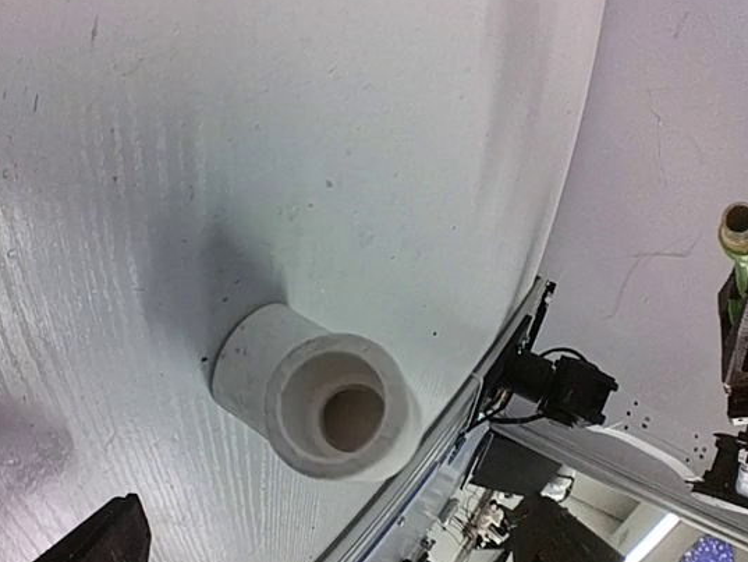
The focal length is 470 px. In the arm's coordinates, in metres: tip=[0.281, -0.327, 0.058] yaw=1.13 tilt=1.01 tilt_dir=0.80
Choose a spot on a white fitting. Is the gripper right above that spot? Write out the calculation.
White fitting: pixel (328, 398)
Where the gripper would land: (158, 402)
Gap right in the image ≈ 0.026 m
Gap up in the image ≈ 0.004 m
Image right, in the arm's axes = (cos(yaw), sin(yaw)) = (cos(1.13), sin(1.13)) = (0.427, 0.904)
Image up, in the arm's axes = (-sin(yaw), cos(yaw)) = (-0.904, 0.427)
Move = gap right · image right + gap up · image up = 0.026 · (0.427, 0.904) + 0.004 · (-0.904, 0.427) = (0.007, 0.025) m
New position = tip + move = (0.281, -0.327) + (0.007, 0.025) = (0.288, -0.302) m
Distance to move = √(0.007² + 0.025²) = 0.026 m
Lined up (within 0.02 m)? 0.026 ≥ 0.02, so no
